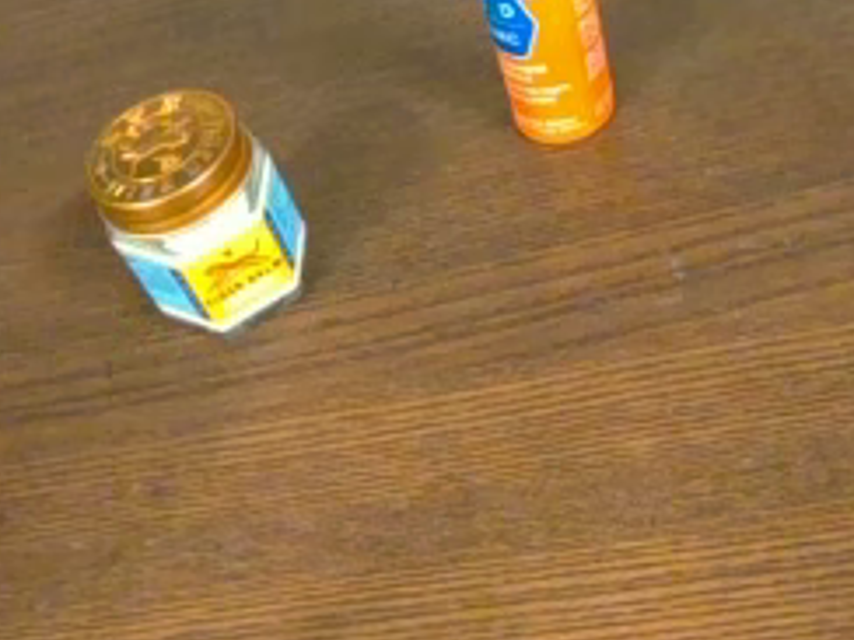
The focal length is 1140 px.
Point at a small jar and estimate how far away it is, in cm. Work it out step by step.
Position in the image: (187, 183)
Edge pixels: (138, 107), (258, 317)
Apparent span = sqrt((258 - 138)**2 + (317 - 107)**2) = 242 px
Physical span ~ 5.9 cm
Distance from the camera = focal length * physical span / apparent span = 1140 * 5.9 / 242 = 27.8 cm
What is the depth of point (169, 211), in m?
0.26
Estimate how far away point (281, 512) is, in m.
0.26
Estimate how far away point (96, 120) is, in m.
0.37
